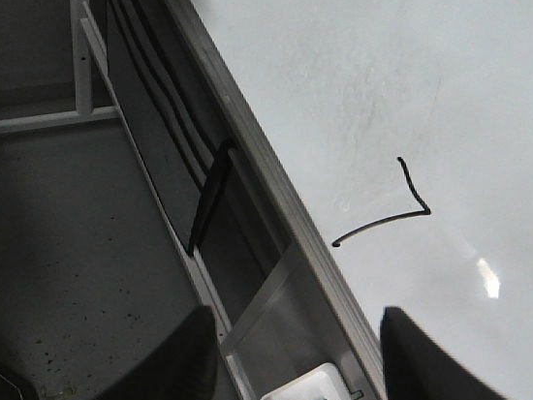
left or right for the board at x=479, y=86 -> right
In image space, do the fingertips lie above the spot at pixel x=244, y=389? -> yes
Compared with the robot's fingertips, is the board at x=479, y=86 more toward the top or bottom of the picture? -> top
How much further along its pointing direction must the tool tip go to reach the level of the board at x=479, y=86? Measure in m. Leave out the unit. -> 0.230
